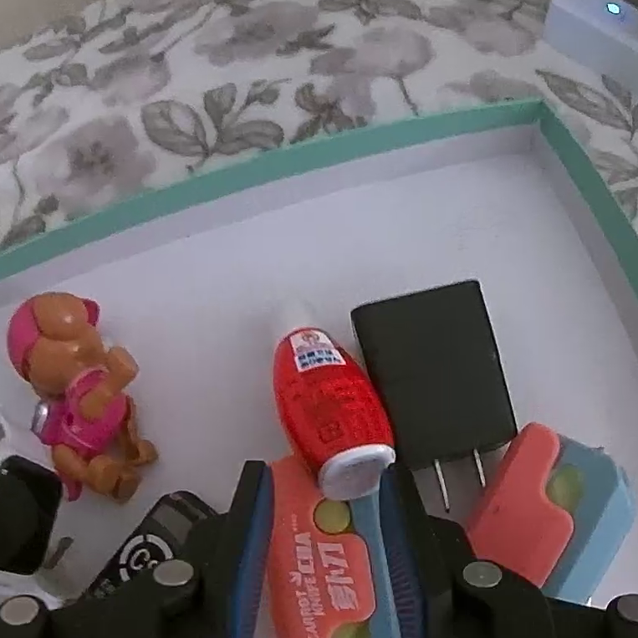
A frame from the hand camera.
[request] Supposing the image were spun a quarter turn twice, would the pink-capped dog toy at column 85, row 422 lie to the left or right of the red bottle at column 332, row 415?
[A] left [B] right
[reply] B
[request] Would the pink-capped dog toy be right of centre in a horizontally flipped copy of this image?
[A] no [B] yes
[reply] B
